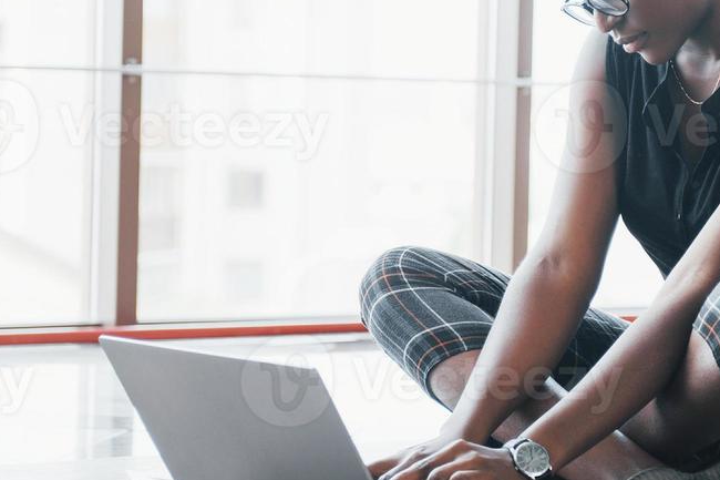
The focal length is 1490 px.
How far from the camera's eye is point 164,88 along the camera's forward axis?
4.02 metres

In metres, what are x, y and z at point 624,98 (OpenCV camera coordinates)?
(0.30, -0.16, 1.67)

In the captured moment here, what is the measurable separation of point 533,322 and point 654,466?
0.19m

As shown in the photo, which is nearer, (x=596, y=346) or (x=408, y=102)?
(x=596, y=346)

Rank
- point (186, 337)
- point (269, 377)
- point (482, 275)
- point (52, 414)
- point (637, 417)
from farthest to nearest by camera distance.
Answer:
point (186, 337)
point (52, 414)
point (482, 275)
point (637, 417)
point (269, 377)

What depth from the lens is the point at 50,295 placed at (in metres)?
4.01

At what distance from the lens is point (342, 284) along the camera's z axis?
170 inches

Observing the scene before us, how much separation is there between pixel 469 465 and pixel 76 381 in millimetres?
1973

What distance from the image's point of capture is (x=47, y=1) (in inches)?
155

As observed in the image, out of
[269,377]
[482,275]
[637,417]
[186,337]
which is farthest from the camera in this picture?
[186,337]

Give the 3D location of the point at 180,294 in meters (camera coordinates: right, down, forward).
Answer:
(-0.50, 0.15, 4.11)

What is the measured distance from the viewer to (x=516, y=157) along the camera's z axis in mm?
4371

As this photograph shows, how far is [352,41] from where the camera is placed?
4257 millimetres

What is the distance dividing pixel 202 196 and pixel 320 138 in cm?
39

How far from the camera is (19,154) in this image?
3.92m

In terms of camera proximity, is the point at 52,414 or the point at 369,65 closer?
the point at 52,414

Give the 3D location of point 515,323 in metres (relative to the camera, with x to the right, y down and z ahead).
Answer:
(0.16, 0.09, 1.56)

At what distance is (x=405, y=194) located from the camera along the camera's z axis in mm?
4385

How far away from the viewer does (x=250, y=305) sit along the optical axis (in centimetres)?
420

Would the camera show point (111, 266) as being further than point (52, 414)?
Yes

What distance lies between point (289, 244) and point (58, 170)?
70 centimetres

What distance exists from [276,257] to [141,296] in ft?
1.37

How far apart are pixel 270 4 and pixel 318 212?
2.00 ft
